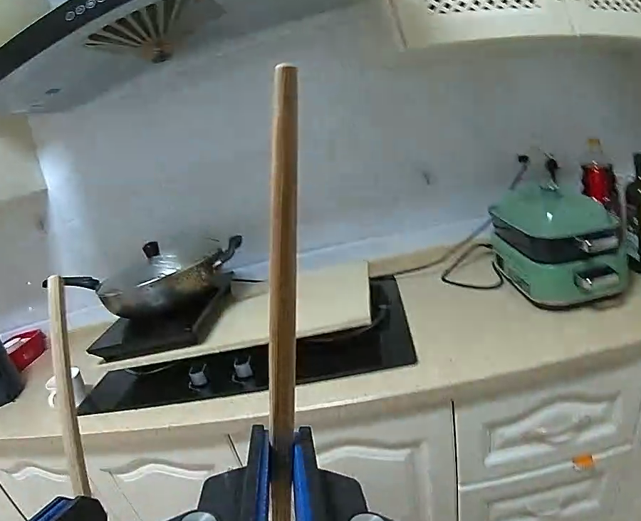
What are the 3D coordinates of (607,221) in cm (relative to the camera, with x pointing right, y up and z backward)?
(53.3, 9.3, -69.1)

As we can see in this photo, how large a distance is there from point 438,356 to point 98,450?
0.70 meters

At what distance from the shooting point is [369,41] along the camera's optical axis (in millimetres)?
1021

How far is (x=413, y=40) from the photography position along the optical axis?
2.406 ft

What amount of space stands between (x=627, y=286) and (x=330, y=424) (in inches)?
27.28

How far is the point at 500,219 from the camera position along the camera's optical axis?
90.3cm

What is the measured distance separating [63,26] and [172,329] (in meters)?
0.63

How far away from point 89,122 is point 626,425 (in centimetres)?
152.2

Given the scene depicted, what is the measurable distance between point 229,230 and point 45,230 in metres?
0.63

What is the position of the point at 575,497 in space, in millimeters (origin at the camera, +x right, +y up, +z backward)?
(561, -471, -720)

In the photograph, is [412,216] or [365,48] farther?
[412,216]

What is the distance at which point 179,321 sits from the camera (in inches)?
33.97

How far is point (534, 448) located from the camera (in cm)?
68.6

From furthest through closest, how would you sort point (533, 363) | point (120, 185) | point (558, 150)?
point (120, 185), point (558, 150), point (533, 363)

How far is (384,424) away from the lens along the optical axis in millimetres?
687

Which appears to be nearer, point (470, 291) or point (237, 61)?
point (470, 291)

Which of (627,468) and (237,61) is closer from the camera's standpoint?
(627,468)

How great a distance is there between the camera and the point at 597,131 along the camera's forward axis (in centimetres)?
101.0

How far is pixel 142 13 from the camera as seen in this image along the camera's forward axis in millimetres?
731

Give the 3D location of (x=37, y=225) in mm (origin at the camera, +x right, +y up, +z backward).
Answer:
(-911, 147, -1219)

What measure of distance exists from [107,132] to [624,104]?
147.1cm

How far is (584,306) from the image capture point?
2.475ft

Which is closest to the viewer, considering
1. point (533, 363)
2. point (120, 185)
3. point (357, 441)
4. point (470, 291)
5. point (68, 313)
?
point (533, 363)
